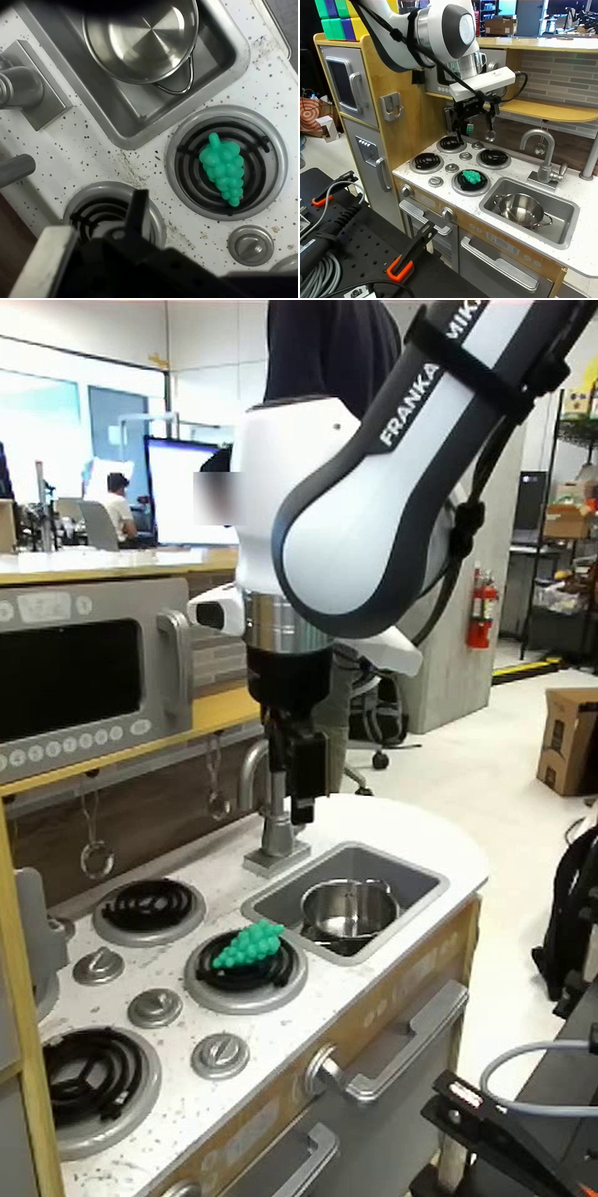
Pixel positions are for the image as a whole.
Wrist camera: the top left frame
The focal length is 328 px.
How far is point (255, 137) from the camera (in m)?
0.355
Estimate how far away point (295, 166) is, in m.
0.370
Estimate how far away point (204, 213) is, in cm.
40.1
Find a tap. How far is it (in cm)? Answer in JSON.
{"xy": [23, 89], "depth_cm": 34.3}
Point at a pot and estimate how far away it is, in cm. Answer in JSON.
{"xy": [140, 43], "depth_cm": 38.1}
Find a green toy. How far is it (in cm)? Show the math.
Position in the image: (224, 168)
Edges: (209, 135), (242, 197)
Apparent size = √((242 - 209)² + (197 - 135)²) = 70 px
Actual size ≈ 7.7 cm
Depth = focal length · actual size / apparent size = 328 · 7.7 / 70 = 36.1 cm
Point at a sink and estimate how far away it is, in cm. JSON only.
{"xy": [182, 106], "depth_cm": 37.3}
